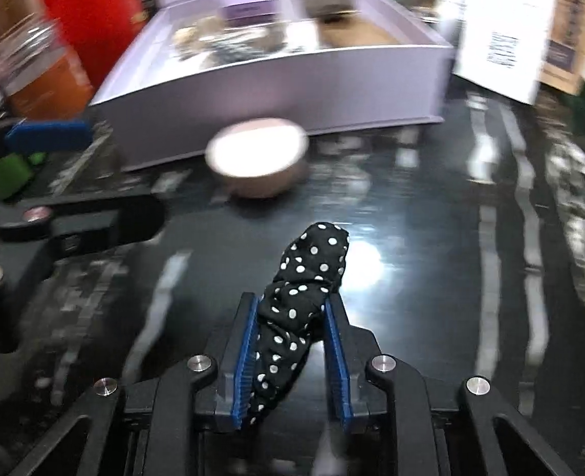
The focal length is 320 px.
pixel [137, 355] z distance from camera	125 millimeters
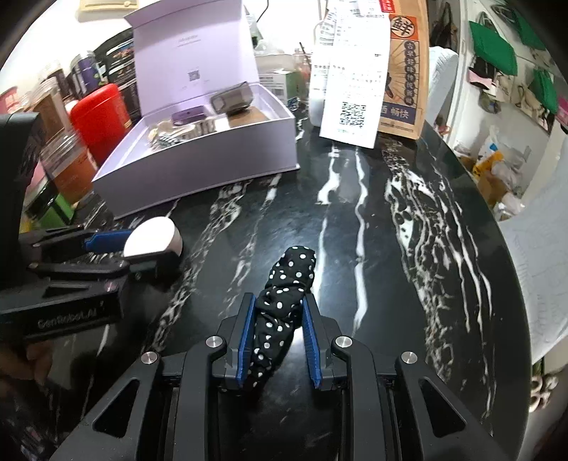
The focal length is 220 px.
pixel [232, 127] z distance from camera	218 millimeters
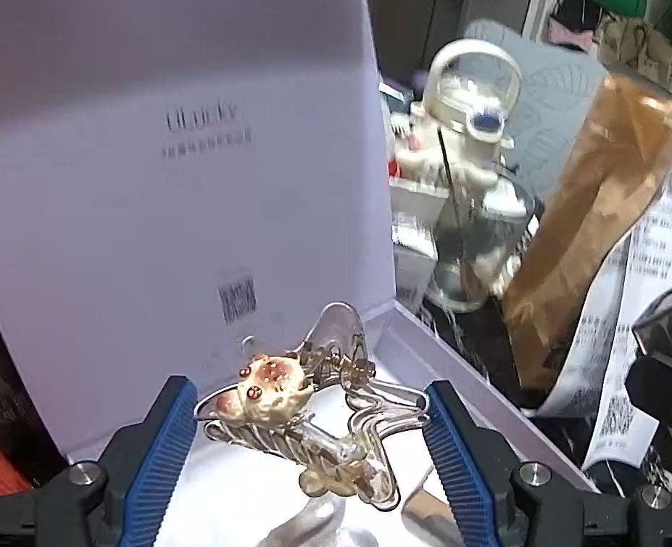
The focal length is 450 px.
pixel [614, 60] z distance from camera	1661 millimeters
